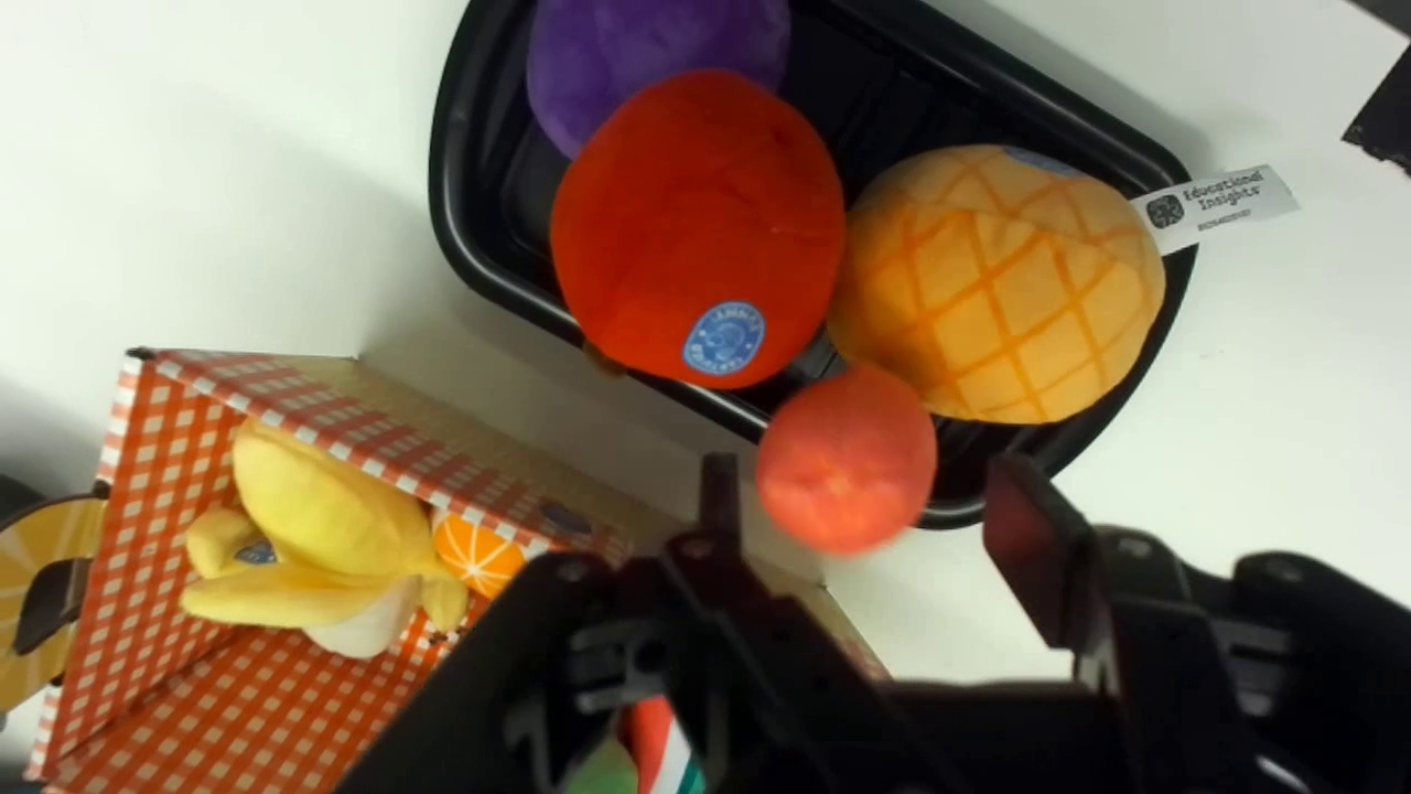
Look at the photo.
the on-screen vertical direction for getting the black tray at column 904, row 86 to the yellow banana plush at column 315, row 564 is down
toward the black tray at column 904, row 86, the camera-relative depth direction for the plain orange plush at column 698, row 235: farther
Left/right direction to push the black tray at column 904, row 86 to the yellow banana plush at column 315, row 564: left.
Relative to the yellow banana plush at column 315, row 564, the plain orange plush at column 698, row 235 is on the right in the image.
